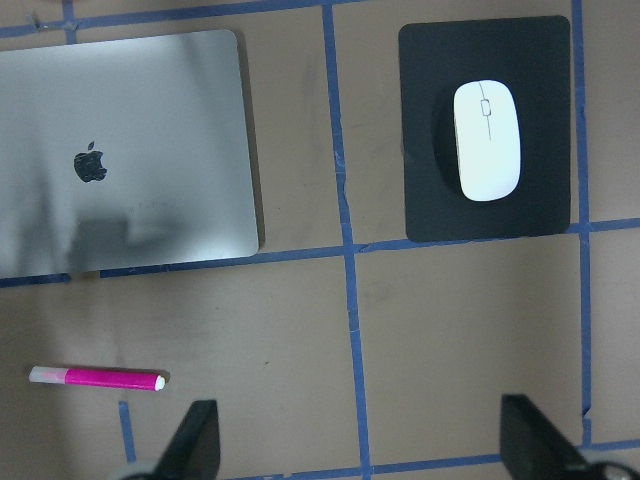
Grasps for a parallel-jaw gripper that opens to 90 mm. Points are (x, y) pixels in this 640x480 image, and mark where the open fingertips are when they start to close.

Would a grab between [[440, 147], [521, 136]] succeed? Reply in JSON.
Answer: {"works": true}

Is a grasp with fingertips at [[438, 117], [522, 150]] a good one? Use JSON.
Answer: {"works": true}

